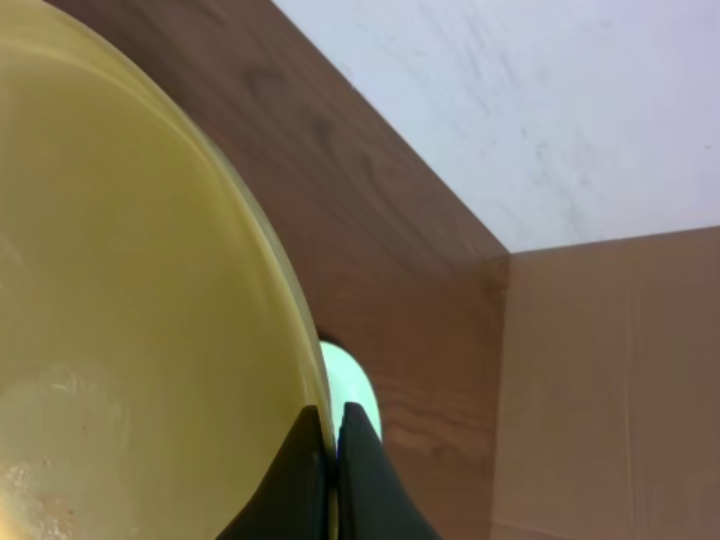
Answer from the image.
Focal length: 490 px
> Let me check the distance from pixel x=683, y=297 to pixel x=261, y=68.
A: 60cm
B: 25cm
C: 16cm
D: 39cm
A
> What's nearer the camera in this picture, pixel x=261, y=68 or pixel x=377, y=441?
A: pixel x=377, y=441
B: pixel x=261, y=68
A
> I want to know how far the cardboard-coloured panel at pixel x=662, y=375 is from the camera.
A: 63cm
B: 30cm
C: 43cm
A
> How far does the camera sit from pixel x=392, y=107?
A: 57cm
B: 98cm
A
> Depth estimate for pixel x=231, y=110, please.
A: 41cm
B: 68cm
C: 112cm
A
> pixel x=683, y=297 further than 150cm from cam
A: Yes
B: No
B
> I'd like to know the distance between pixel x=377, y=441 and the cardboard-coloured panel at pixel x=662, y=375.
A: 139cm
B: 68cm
B
